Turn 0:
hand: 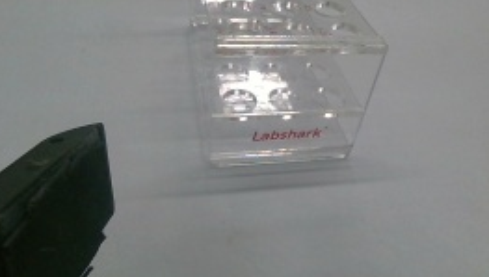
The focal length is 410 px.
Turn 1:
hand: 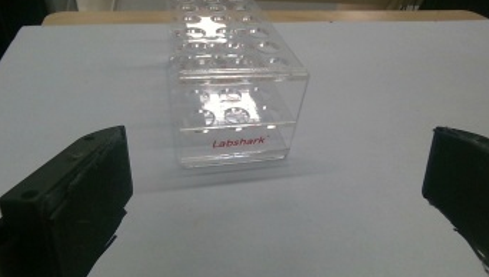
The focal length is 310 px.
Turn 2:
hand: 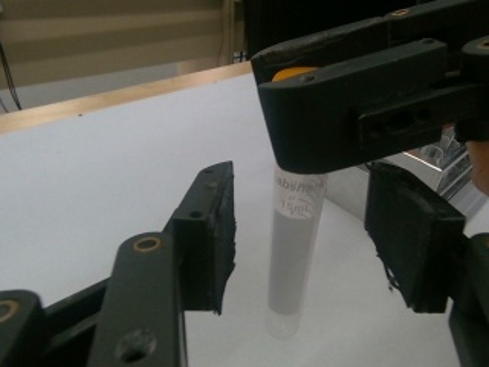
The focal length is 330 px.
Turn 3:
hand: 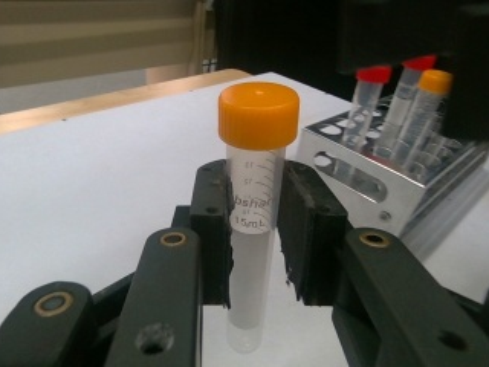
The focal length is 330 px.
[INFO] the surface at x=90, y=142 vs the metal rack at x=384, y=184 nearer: The metal rack at x=384, y=184.
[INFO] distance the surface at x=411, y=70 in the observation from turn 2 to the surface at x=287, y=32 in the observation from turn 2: 143.2cm.
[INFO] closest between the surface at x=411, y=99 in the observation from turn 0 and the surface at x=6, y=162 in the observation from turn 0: The surface at x=6, y=162 in the observation from turn 0.
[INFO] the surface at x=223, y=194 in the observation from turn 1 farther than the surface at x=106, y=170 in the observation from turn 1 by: 12.7cm.
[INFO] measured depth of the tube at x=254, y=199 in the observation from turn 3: 8.9cm.
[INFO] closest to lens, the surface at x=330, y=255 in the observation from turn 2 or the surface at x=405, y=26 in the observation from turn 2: The surface at x=405, y=26 in the observation from turn 2.
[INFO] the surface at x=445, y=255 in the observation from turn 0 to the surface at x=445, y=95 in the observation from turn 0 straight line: 13.8cm.
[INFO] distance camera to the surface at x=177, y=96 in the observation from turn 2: 46.5cm.
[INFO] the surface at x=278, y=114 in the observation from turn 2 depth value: 7.3cm.
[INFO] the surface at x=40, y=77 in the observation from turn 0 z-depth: 25.9cm.
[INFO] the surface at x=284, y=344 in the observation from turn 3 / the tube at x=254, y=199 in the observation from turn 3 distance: 14.6cm.
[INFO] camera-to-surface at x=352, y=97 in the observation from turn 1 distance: 30.8cm.
